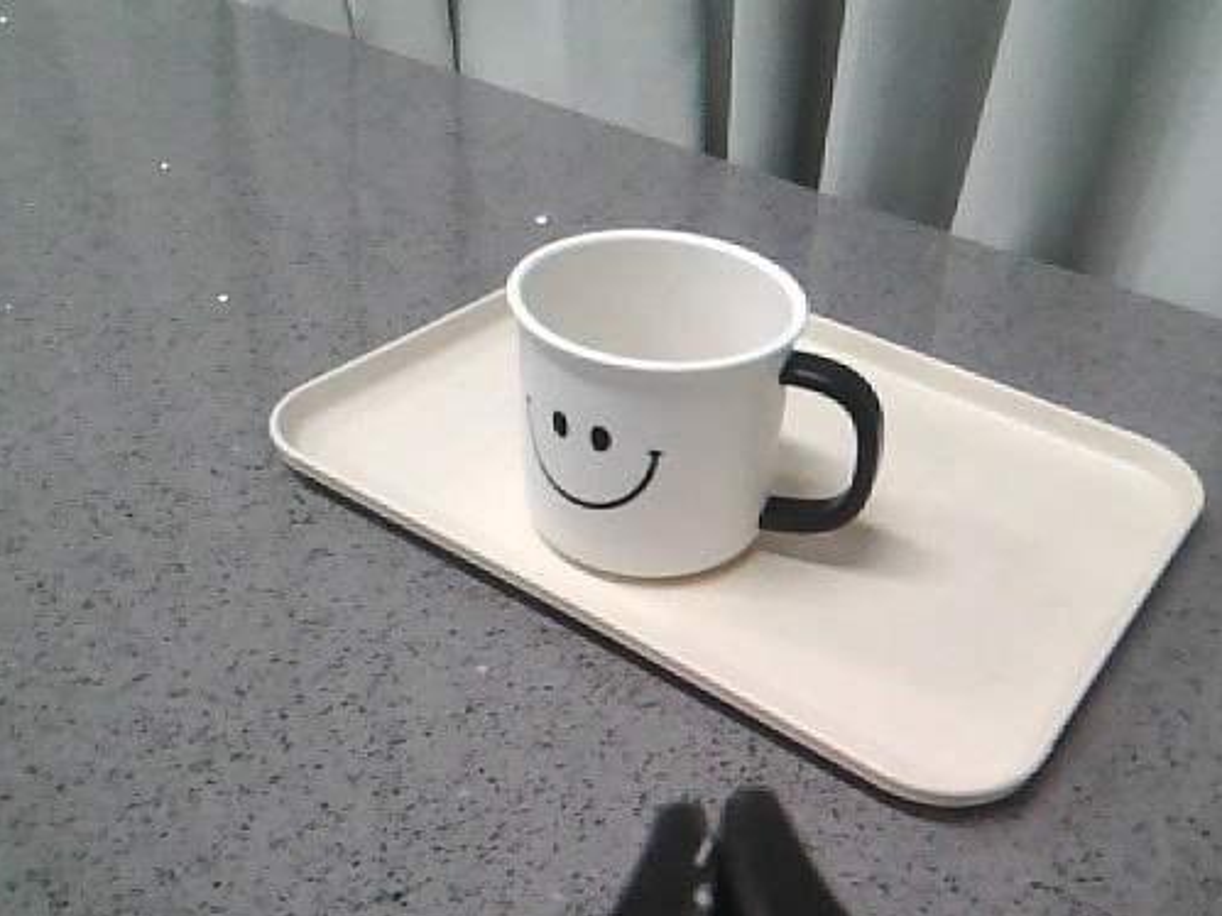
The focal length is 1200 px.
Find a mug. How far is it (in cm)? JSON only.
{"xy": [657, 336], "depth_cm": 43.0}
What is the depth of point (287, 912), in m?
0.300
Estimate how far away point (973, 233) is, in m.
0.664
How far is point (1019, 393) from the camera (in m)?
0.497
